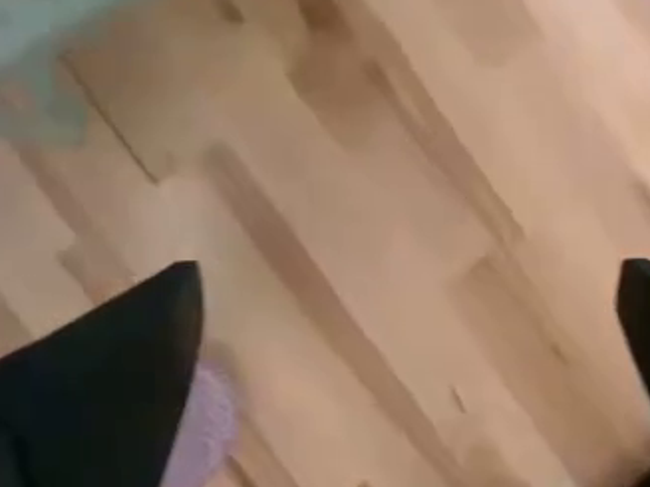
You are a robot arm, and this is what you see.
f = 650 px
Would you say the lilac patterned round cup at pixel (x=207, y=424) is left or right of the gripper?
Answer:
Confirmed: left.
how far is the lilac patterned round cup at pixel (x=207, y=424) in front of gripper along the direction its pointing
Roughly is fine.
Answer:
Estimated 0.13m.
